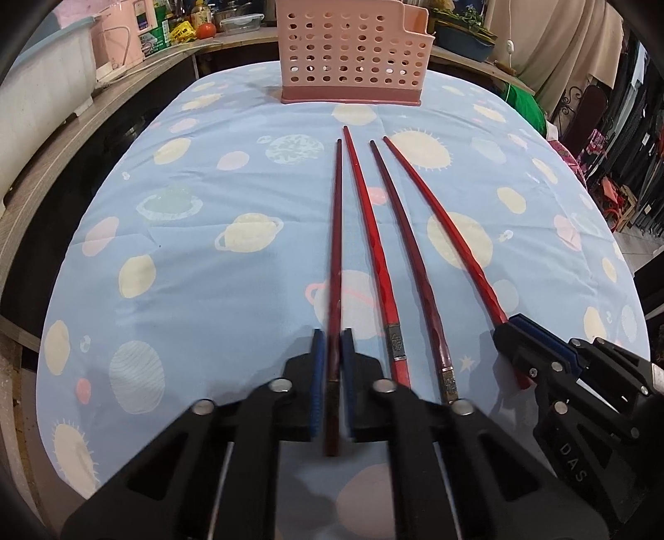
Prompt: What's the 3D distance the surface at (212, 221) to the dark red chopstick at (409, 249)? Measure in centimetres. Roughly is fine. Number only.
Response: 14

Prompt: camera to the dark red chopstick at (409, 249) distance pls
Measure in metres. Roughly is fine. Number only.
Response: 0.16

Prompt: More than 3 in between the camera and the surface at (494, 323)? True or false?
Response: true

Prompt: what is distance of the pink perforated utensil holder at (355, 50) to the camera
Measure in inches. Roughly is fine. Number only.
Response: 8

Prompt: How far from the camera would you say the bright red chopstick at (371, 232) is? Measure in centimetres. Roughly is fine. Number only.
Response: 16

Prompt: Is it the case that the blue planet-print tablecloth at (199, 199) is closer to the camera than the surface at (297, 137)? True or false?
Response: true

